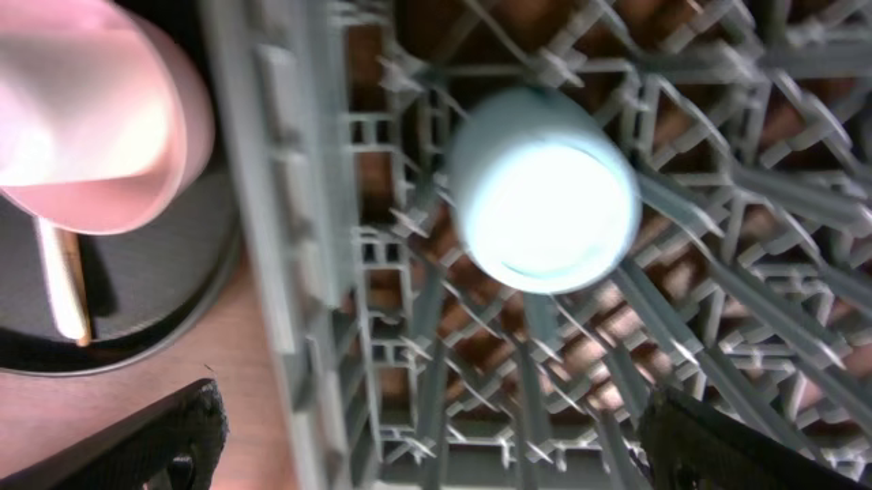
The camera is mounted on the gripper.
To center on the pink bowl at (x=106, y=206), the arm must translate left.
To center on the grey rack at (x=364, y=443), the arm must translate left.
The grey rack has a depth from the camera of 29.0cm.
From the viewpoint of this photo, the pink bowl is 23.1cm away.
In the gripper's frame, the grey rack sits relative to its pointing line, up or down, at 16.8cm down.
